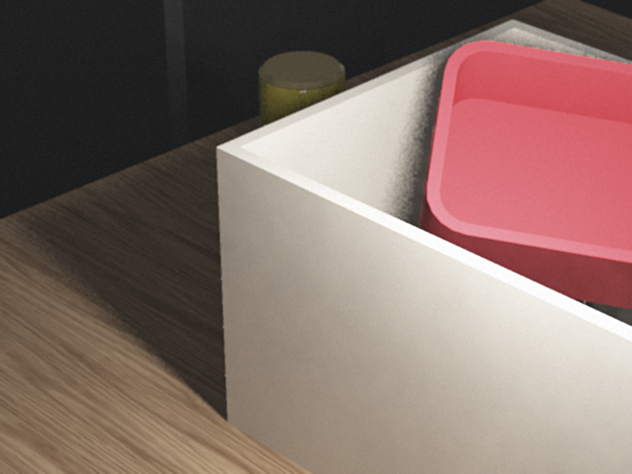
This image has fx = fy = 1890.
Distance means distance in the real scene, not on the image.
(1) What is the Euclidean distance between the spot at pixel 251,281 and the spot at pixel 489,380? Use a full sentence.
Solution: The distance from the spot at pixel 251,281 to the spot at pixel 489,380 is 0.210 m.
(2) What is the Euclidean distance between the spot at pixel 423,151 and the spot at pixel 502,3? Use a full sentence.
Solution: The distance from the spot at pixel 423,151 to the spot at pixel 502,3 is 2.907 m.
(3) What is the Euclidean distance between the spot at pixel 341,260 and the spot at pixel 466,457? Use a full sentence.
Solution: The distance from the spot at pixel 341,260 to the spot at pixel 466,457 is 0.146 m.
